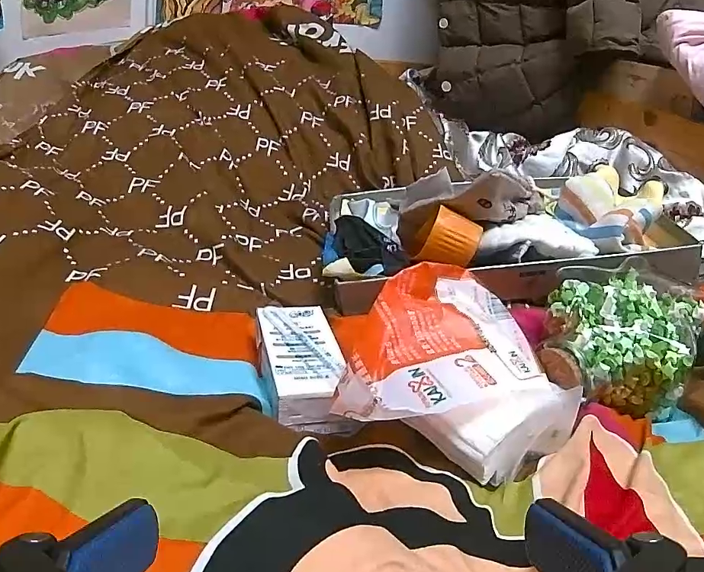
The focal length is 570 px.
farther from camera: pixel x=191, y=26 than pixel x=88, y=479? yes
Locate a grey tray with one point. x=518, y=281
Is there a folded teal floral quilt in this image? no
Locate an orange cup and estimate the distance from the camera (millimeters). x=445, y=232, 463 mm
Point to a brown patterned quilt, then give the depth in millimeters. x=182, y=160, 664 mm
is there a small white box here yes
